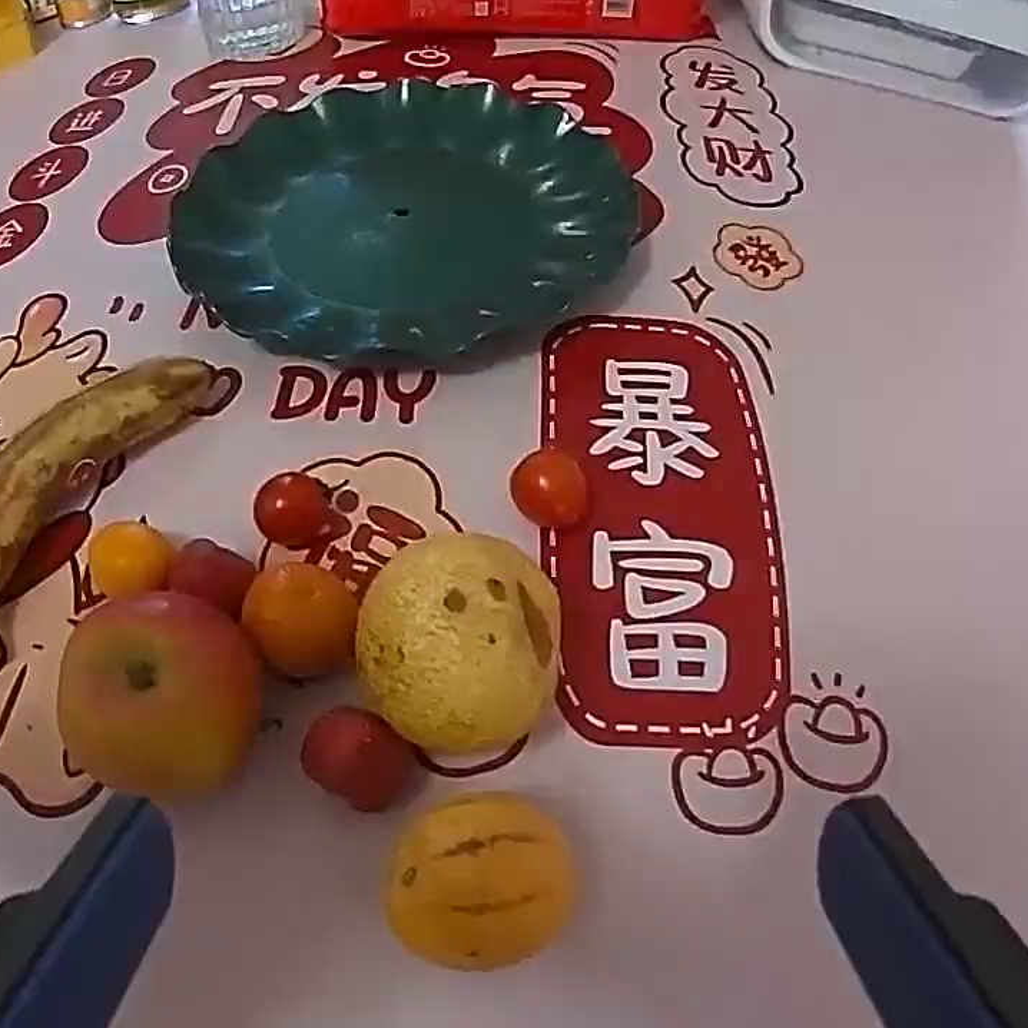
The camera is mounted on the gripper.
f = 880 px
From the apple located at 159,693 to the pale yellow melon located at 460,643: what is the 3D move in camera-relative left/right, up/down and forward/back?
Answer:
Right: 8.9 cm, up: 1.7 cm and back: 0.6 cm.
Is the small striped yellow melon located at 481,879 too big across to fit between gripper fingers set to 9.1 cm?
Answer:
No.
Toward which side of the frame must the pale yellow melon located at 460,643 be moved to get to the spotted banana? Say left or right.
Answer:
Left.
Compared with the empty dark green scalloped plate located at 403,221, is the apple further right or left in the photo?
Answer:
Left.
